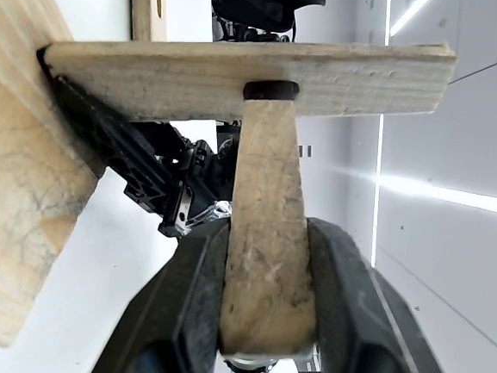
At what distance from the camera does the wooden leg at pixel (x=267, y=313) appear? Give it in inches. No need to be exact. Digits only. 3
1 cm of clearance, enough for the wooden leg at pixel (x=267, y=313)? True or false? false
